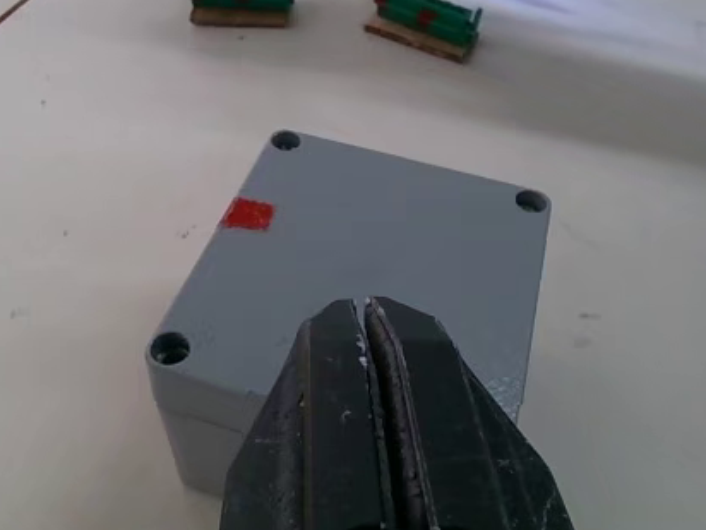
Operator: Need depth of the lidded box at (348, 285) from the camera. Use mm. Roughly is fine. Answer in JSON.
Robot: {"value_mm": 143}
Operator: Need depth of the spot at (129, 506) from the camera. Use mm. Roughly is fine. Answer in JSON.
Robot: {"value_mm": 159}
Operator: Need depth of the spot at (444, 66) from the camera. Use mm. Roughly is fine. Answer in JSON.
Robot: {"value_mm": 296}
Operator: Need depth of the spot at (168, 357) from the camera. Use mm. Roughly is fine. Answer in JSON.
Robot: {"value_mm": 131}
